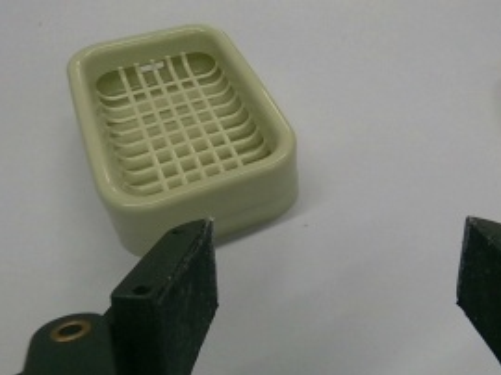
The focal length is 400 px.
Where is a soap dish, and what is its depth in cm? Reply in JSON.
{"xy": [179, 130], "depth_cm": 19.7}
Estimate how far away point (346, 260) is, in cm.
17.7
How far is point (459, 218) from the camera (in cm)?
19.2
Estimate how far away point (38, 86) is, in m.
0.241
